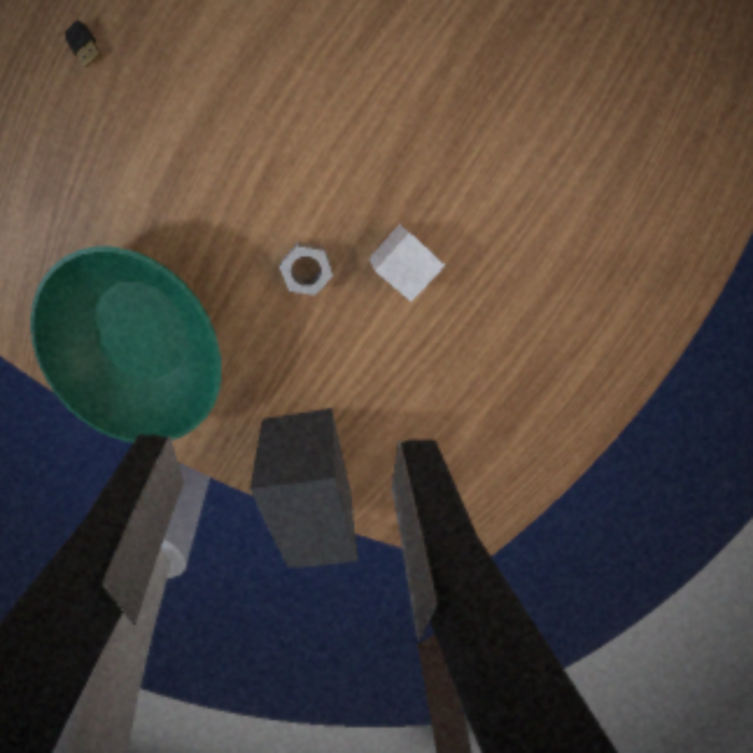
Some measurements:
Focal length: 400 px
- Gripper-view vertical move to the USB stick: Up
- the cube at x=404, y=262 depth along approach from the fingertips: 0.13 m
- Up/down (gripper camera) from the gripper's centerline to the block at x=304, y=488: Down
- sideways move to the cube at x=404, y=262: Right 0.05 m
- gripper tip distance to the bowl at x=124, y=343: 0.19 m
